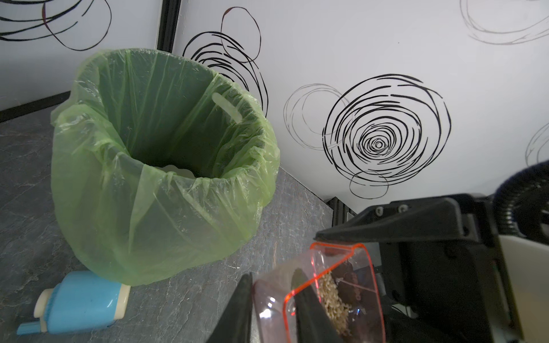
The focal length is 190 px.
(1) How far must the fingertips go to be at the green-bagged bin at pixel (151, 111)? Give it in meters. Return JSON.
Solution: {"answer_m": 0.299}
